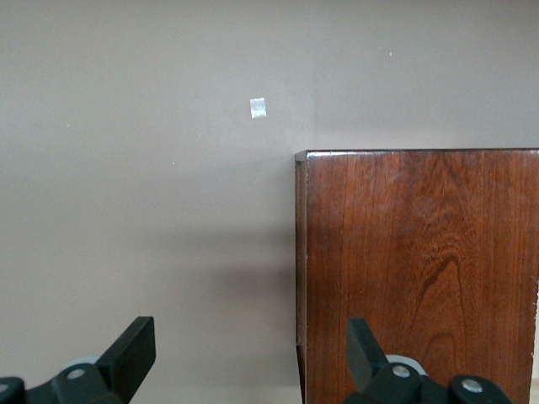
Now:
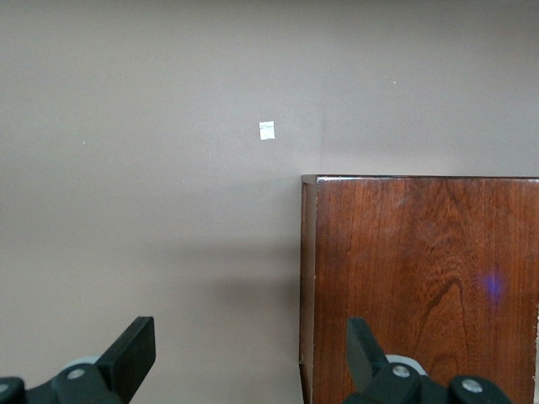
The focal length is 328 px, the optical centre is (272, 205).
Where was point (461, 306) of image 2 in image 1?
[458, 284]
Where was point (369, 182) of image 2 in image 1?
[362, 156]
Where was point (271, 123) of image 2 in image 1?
[262, 100]
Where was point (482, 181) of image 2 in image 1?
[481, 153]
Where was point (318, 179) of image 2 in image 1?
[308, 155]
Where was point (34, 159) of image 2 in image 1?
[17, 143]
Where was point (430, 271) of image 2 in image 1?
[427, 248]
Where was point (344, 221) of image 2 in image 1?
[336, 199]
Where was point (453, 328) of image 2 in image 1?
[450, 307]
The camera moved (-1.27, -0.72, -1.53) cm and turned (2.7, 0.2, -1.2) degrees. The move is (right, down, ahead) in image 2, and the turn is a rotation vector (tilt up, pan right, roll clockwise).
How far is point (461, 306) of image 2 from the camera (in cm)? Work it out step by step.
Match in image 1: (458, 284)
Lens distortion: small
Corrected for the turn = (458, 284) rotated by (-2.7, -0.2, 1.2) degrees = (457, 304)
Disparity in x = 457 - 461 = -4 px, too small to triangulate
Depth ≈ 36.4 cm
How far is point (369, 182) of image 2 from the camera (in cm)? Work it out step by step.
Match in image 1: (362, 156)
Lens distortion: small
Corrected for the turn = (362, 156) rotated by (-2.7, -0.2, 1.2) degrees = (361, 174)
Disparity in x = 361 - 369 = -8 px, too small to triangulate
Depth ≈ 35.2 cm
